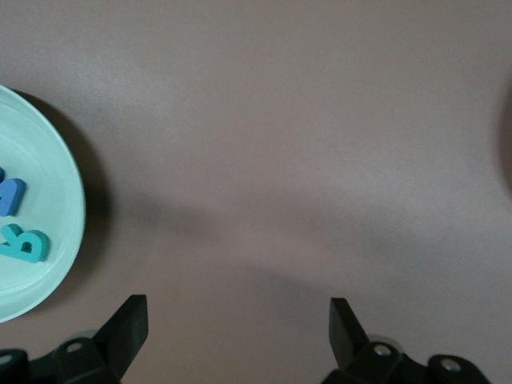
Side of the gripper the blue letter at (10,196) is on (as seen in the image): left
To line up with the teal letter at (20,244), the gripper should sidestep left.
